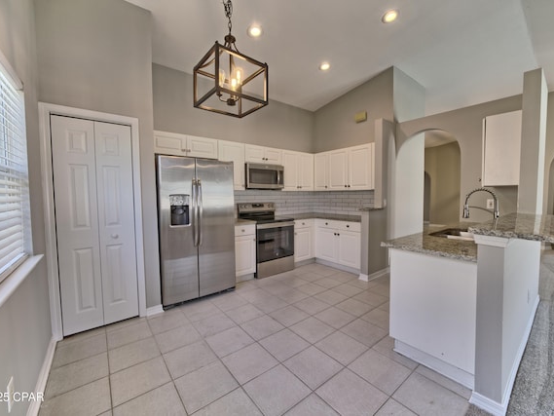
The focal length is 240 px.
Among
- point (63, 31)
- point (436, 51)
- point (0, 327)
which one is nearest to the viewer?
point (0, 327)

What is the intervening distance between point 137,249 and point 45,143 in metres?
1.23

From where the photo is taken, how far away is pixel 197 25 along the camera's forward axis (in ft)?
9.13

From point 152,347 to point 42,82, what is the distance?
2515 millimetres

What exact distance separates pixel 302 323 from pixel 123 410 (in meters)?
1.54

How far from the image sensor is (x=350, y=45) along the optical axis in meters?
3.26

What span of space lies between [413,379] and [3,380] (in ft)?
7.82

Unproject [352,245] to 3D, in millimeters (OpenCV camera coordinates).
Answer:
(1248, 618, 3890)

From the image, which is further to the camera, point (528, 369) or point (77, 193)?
point (77, 193)

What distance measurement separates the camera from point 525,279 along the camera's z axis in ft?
6.47

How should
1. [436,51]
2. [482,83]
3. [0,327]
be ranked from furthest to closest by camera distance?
[482,83] → [436,51] → [0,327]

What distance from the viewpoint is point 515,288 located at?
1677mm

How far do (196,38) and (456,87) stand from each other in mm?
4485

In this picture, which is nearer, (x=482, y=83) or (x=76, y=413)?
(x=76, y=413)

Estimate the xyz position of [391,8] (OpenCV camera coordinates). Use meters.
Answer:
(1.30, -2.25, 2.67)

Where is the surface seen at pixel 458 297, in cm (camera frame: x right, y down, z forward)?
(124, 61, 160)

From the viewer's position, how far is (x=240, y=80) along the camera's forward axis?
6.09 feet

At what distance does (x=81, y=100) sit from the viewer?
2.33 meters

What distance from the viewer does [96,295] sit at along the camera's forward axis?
246cm

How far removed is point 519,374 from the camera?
1.72m

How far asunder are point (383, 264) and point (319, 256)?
110cm

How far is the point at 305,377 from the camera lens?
1.76m

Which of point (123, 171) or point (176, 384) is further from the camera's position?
point (123, 171)
